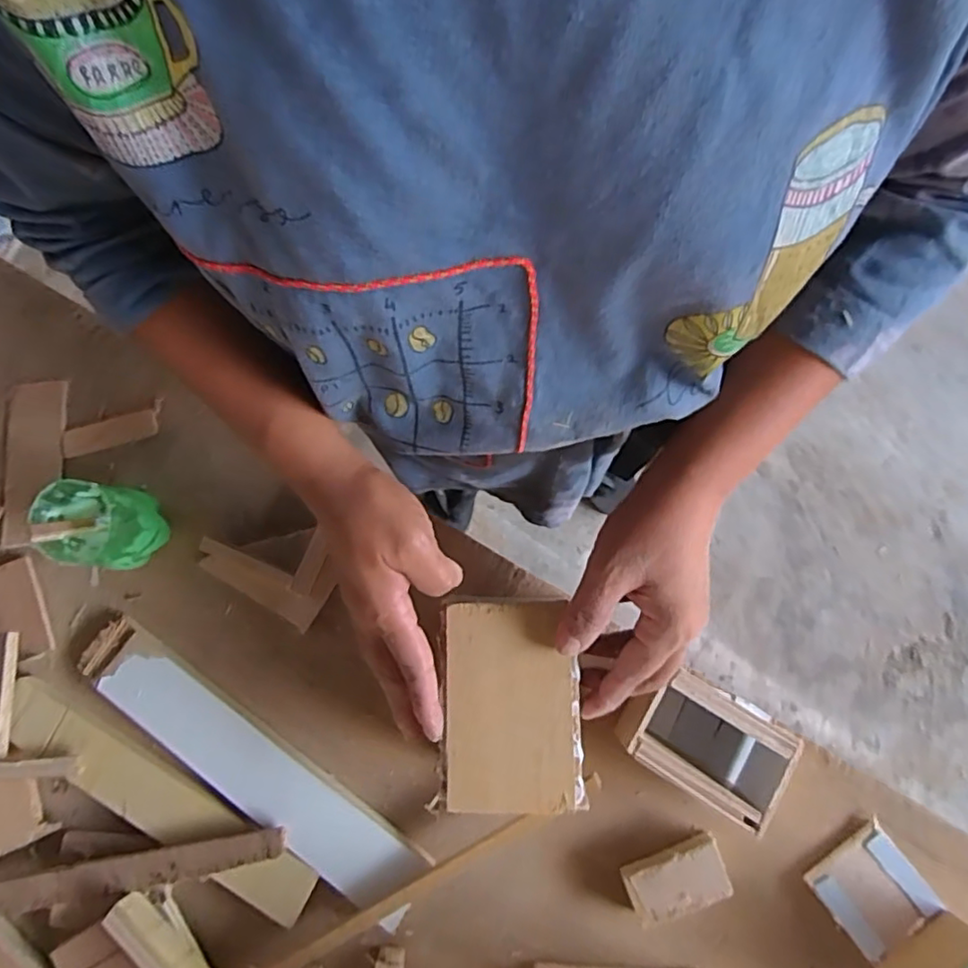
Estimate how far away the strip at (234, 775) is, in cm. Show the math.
Edges: (92, 637), (399, 886)
True size ≈ 26.7 cm
Size in pixels = √((399 − 92)² + (886 − 637)²) = 395 px
Focal length ≈ 610 px
Distance from the camera = focal length × true size / size in pixels = 610 × 26.7 / 395 = 41.2 cm
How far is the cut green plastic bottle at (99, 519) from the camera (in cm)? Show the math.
Edges: (28, 516), (170, 535)
True size ≈ 10.0 cm
Size in pixels = √((170 − 28)² + (535 − 516)²) = 143 px
Distance from the camera = focal length × true size / size in pixels = 610 × 10.0 / 143 = 42.7 cm
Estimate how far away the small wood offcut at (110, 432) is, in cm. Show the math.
Edges: (62, 445), (158, 420)
True size ≈ 7.8 cm
Size in pixels = √((158 − 62)² + (445 − 420)²) = 99 px
Distance from the camera = focal length × true size / size in pixels = 610 × 7.8 / 99 = 48.1 cm
